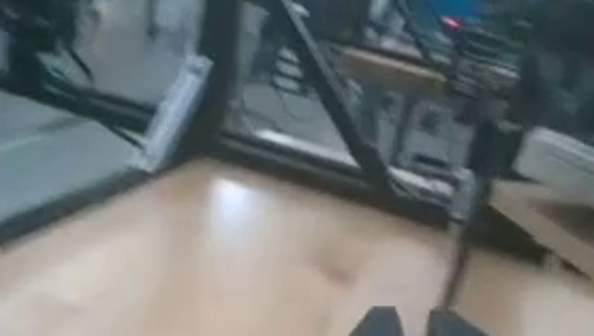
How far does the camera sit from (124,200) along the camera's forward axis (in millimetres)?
654

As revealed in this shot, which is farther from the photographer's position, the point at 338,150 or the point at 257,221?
the point at 338,150

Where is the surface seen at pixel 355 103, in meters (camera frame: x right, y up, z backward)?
(0.066, 0.069, -0.779)

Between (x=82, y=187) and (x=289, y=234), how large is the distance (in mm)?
196

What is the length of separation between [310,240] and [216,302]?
0.540ft

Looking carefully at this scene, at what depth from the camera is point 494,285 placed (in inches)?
24.81

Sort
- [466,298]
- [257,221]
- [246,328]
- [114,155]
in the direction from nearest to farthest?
[246,328], [466,298], [257,221], [114,155]

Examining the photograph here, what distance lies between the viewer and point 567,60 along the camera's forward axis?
0.545m

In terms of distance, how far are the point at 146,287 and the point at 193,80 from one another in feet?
1.110

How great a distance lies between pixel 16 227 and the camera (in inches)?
21.18

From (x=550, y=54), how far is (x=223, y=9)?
1.230 feet

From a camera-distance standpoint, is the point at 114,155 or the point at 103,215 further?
the point at 114,155

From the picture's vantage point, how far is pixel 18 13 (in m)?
0.860

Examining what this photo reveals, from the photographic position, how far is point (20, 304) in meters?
0.446

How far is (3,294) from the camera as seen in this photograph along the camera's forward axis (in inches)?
17.97

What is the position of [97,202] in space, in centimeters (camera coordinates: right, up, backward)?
(-17.7, -3.2, -63.2)

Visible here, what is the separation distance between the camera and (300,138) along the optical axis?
0.863 m

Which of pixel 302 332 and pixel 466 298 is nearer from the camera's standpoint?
pixel 302 332

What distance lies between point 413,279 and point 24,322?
324 mm

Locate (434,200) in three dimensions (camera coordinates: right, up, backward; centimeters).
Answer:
(15.4, -3.6, -77.2)

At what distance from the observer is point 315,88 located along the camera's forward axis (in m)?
0.766

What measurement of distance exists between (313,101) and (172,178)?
0.198 metres

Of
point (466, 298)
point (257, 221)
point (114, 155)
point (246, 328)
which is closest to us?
point (246, 328)
